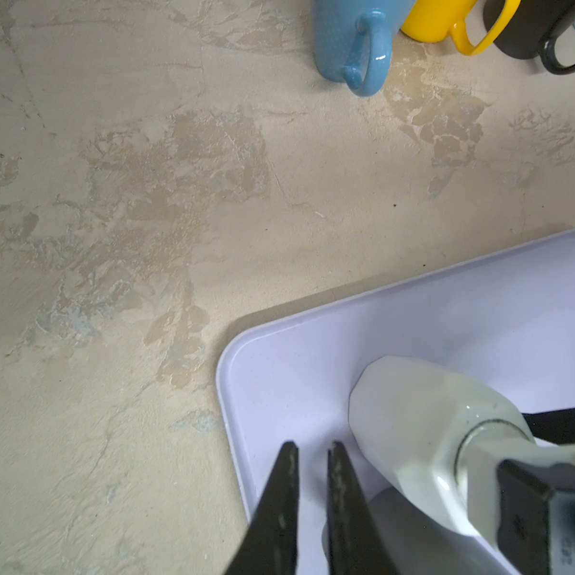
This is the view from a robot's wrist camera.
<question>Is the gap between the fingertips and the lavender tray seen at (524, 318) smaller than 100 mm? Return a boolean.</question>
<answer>False</answer>
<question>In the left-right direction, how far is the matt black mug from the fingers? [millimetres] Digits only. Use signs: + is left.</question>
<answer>-208</answer>
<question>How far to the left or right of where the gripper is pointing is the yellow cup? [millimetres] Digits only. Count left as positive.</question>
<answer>-104</answer>
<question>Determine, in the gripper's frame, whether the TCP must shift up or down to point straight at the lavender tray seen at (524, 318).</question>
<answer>down</answer>
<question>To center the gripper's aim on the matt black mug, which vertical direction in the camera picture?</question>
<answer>up</answer>
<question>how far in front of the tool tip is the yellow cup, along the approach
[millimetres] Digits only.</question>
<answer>288</answer>
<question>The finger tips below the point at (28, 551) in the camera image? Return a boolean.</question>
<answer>False</answer>
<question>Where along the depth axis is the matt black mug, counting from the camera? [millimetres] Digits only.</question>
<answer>299</answer>
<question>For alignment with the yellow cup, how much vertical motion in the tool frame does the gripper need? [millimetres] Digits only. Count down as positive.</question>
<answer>-150</answer>
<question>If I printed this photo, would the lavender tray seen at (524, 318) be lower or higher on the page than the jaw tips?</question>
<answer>Higher</answer>
